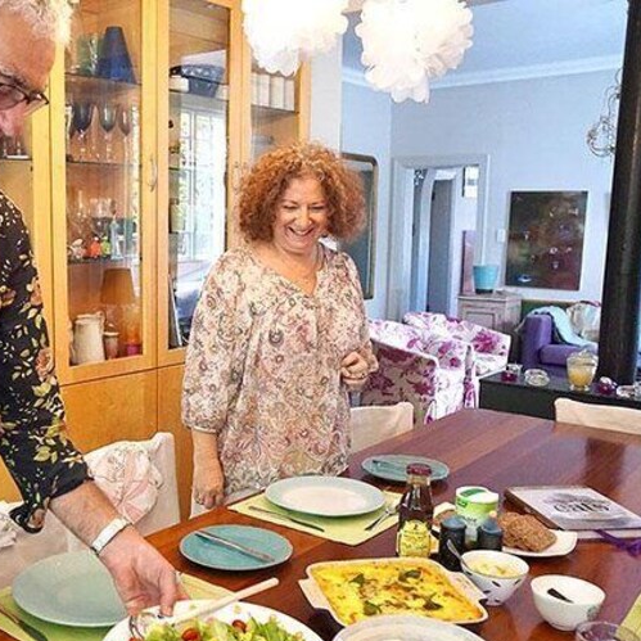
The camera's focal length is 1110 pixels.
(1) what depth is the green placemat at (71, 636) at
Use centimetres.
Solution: 159 cm
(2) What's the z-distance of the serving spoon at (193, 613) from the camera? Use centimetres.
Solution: 156 cm
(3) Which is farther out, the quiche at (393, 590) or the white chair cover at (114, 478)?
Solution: The white chair cover
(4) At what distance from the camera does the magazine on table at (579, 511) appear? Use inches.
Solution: 81 in
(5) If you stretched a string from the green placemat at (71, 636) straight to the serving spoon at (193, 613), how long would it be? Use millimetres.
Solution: 181 mm
